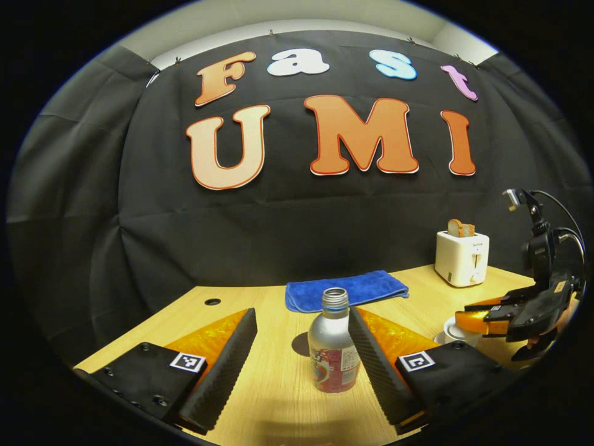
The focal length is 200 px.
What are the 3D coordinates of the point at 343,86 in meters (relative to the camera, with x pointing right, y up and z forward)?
(0.113, 0.388, 0.372)

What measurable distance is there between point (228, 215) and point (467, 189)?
2.269ft

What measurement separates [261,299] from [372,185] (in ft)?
1.28

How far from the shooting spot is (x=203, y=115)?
0.40 metres

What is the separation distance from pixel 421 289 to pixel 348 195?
1.003ft

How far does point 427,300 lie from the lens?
12.65 inches

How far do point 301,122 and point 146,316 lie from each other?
2.739ft

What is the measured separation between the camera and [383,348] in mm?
77

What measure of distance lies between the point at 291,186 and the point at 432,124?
0.46 m

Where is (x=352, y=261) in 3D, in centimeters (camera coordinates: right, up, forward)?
(13.7, -10.6, 46.2)

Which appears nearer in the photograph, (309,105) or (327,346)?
(327,346)

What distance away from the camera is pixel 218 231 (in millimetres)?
447

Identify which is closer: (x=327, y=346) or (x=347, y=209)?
(x=327, y=346)

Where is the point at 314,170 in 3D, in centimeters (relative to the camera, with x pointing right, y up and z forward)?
(3.6, 12.7, 40.4)

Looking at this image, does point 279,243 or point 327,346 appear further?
point 279,243

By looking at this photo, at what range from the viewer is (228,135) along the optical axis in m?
0.40

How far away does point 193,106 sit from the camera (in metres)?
0.41

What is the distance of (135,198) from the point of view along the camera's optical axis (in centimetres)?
43.1

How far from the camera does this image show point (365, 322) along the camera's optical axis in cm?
11.2

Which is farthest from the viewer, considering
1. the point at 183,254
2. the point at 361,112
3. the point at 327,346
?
the point at 183,254

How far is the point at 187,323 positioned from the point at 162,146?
0.52 meters

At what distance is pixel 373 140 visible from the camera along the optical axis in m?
0.39

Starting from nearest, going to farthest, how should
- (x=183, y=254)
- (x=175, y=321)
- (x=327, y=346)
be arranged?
(x=327, y=346)
(x=175, y=321)
(x=183, y=254)
